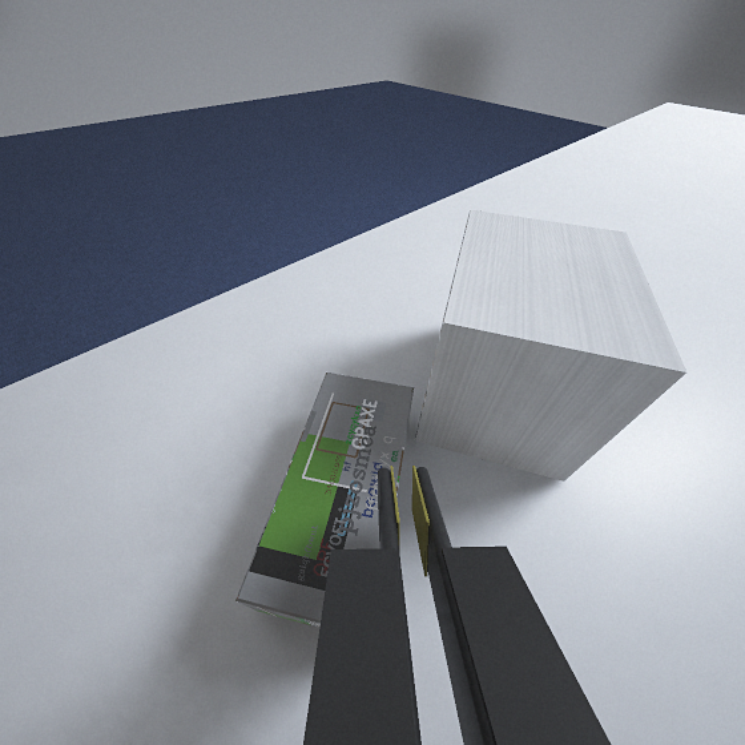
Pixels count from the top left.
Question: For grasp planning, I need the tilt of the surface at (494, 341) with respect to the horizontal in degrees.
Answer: 89

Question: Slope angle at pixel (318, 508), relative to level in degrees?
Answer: 0

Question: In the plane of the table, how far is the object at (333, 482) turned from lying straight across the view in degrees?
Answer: 78

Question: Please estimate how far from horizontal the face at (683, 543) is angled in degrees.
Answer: 0

